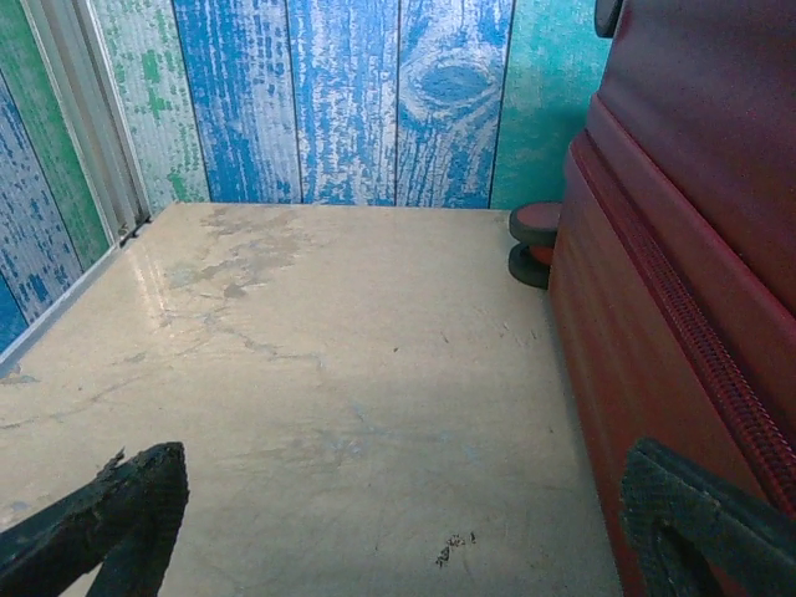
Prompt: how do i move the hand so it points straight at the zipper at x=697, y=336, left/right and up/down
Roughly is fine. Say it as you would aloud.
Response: Right eight centimetres; up zero centimetres

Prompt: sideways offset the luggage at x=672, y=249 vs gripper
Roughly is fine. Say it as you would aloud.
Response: Right nine centimetres

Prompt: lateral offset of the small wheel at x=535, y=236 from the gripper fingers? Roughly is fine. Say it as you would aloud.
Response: Right ten centimetres

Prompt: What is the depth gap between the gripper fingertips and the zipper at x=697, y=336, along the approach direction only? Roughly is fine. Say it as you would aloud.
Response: Five centimetres

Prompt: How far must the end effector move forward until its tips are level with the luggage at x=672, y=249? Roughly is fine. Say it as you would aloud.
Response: Eight centimetres

